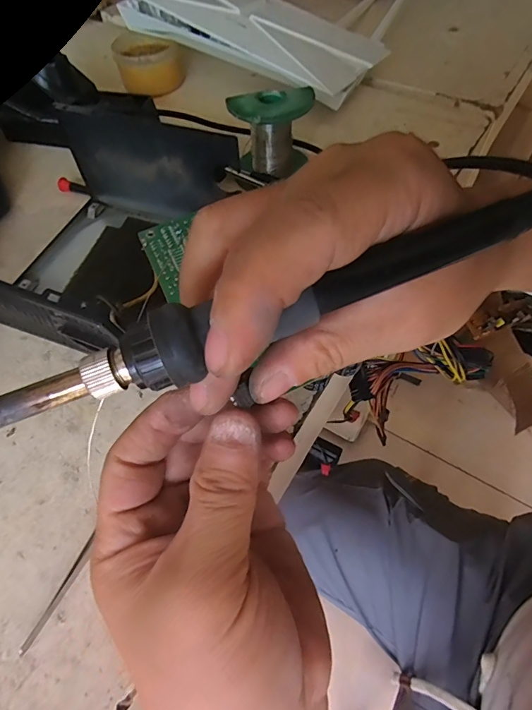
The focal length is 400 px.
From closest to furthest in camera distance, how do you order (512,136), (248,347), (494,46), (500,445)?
(248,347) < (494,46) < (512,136) < (500,445)

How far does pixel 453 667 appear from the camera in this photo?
0.37m

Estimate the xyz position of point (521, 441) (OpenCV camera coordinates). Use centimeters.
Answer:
(64.0, 21.7, 99.3)

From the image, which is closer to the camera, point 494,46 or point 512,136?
point 494,46

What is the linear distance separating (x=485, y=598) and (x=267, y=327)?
0.44 metres

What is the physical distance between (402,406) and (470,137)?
76.3 centimetres

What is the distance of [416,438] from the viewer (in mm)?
1027

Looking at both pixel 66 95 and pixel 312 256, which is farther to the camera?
pixel 66 95

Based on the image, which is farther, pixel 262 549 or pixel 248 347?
pixel 262 549

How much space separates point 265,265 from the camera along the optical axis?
0.09m

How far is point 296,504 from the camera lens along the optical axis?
1.552ft

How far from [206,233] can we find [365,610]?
0.47 meters

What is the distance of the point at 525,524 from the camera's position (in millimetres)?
420

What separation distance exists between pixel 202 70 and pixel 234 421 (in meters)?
0.47

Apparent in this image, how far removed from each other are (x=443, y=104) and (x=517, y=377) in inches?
25.17

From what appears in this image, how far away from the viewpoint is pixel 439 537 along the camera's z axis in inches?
16.21

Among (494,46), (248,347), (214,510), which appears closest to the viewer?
(248,347)

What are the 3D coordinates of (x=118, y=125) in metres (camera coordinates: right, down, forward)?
(-0.103, -0.161, 0.278)

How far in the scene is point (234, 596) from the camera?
0.378 ft

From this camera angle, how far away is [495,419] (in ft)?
3.40

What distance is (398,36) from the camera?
508 mm

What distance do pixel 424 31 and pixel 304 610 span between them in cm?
65.0

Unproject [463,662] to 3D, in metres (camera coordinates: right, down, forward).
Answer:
(0.182, 0.283, 0.365)
